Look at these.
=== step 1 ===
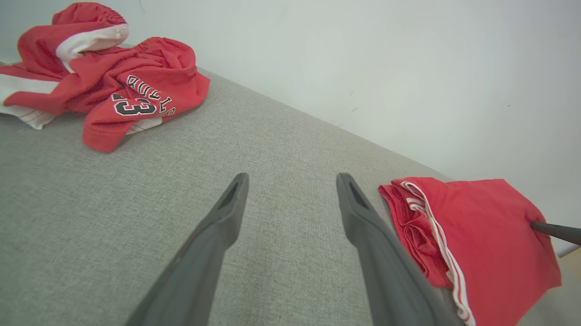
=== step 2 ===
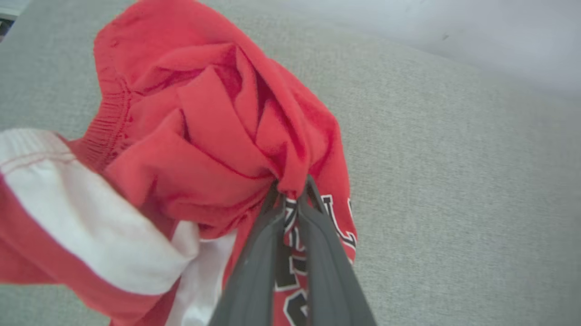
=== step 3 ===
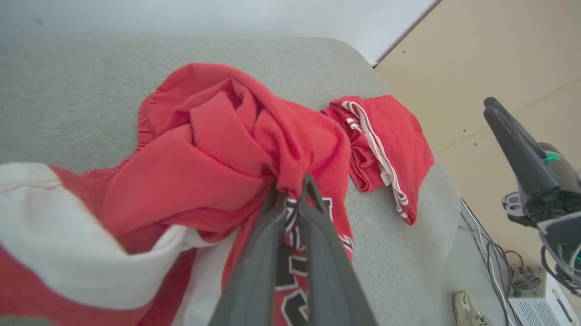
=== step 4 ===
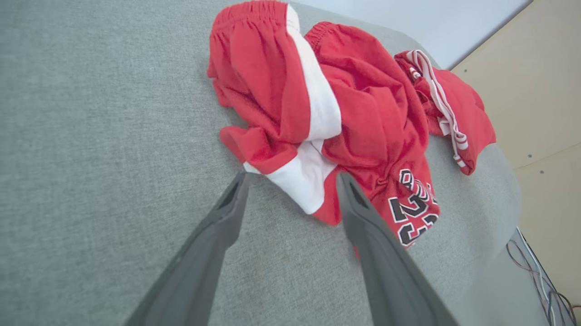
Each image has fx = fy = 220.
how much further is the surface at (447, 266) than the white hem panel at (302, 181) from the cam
7.7cm
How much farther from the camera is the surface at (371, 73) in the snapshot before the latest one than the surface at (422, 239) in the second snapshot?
35.1cm
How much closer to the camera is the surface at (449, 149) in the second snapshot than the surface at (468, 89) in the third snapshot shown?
80.7cm
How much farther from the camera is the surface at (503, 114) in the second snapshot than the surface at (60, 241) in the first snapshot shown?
7.0cm
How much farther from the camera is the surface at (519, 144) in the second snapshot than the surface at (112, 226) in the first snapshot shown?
4.4cm
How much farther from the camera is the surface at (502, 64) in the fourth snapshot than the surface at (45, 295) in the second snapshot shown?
84.8cm
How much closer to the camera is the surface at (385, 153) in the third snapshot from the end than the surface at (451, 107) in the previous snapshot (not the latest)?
87.9cm
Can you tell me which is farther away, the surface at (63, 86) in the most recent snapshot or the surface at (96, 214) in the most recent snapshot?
The surface at (63, 86) in the most recent snapshot
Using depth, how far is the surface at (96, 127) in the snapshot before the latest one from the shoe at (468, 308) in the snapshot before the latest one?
112.5cm
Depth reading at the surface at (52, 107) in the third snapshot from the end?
16.2cm
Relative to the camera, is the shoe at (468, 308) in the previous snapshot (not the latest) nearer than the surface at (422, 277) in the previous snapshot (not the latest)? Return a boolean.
False
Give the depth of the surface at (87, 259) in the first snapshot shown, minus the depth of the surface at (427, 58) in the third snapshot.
-95.5cm
